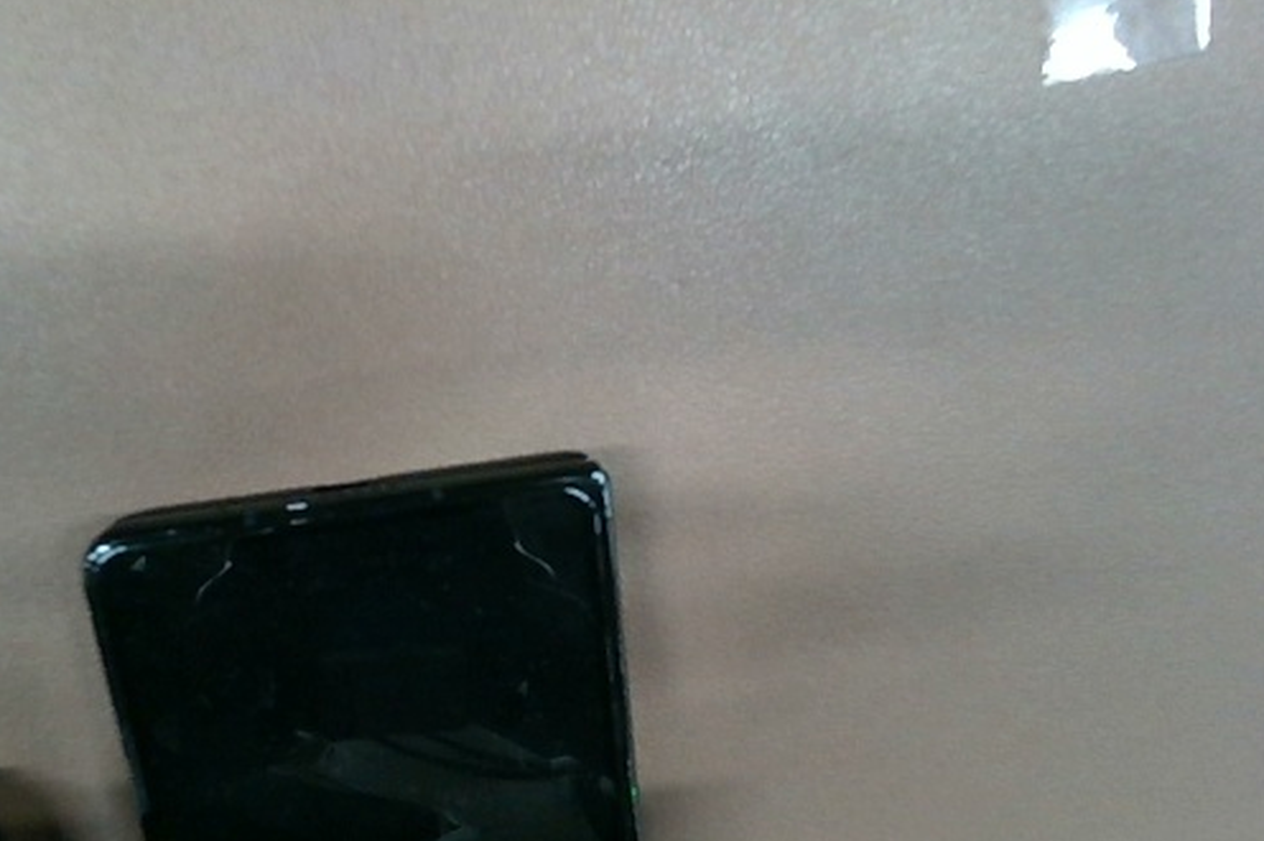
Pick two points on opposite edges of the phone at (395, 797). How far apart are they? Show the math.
Actual size ≈ 7.0 cm
Edge pixels: (143, 820), (633, 776)
Size in the image = √((633 − 143)² + (820 − 776)²) = 492 px
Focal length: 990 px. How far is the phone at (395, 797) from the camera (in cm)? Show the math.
Depth = focal length × actual size ÷ size in the image = 990 × 7.0 ÷ 492 = 14.1 cm
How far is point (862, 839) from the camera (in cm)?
16.5
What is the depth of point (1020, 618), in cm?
15.6
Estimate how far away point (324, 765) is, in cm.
13.9
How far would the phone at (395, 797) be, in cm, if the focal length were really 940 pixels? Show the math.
Depth = focal length × actual size ÷ size in the image = 940 × 7.0 ÷ 492 = 13.4 cm
